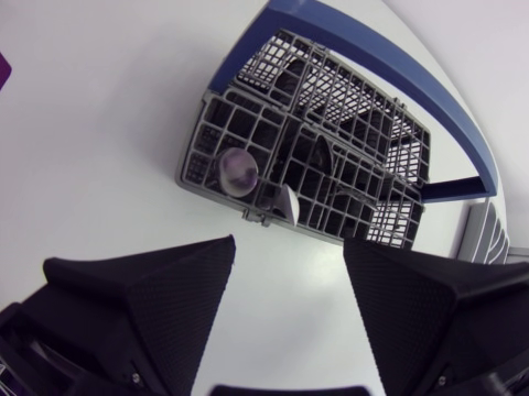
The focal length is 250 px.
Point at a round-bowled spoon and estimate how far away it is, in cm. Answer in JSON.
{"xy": [240, 171], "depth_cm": 13.6}
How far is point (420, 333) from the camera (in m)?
0.05
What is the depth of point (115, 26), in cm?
21.6
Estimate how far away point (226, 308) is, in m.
0.26
